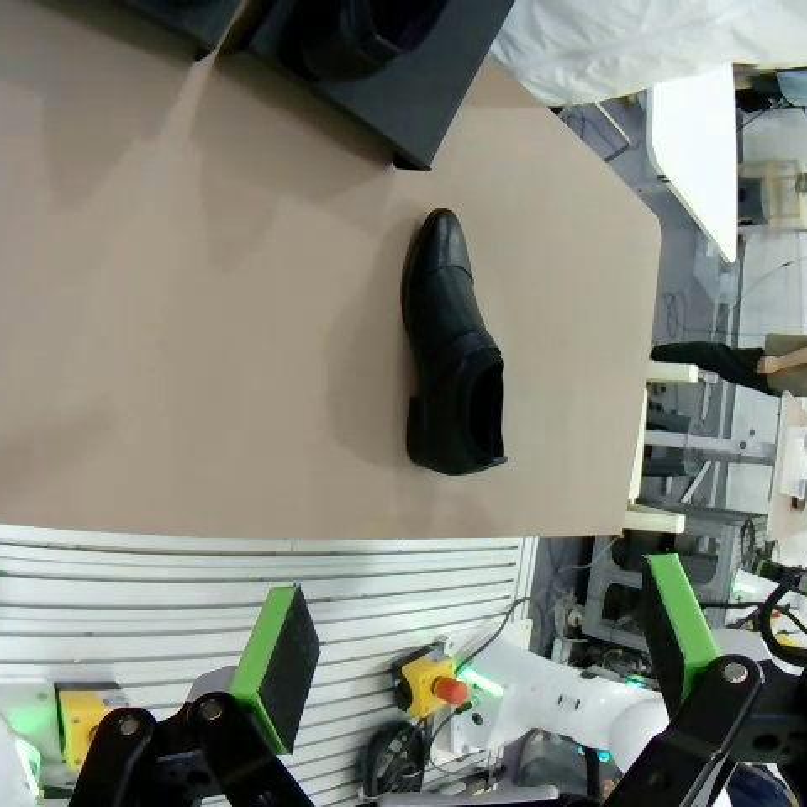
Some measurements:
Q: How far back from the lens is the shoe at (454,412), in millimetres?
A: about 578 millimetres
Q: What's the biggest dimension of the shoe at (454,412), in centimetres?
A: about 27.1 centimetres
